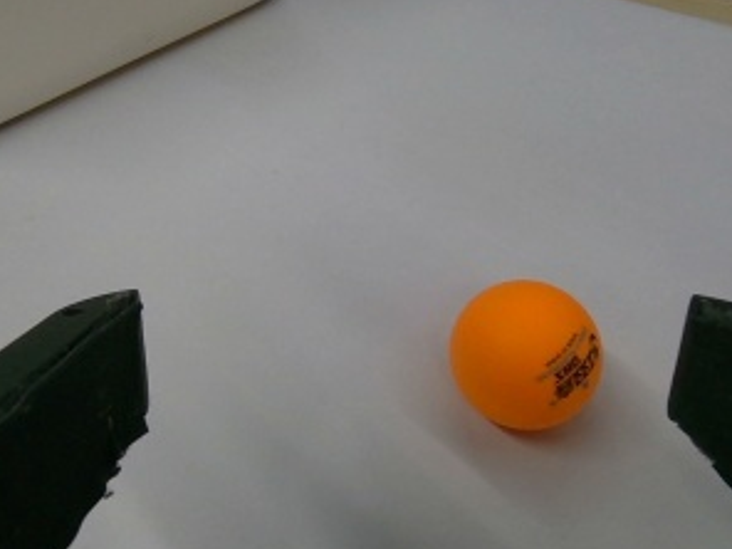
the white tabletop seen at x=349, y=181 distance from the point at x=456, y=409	10.8 cm
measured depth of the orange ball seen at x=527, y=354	13.3 cm
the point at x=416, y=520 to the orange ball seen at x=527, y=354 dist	5.1 cm
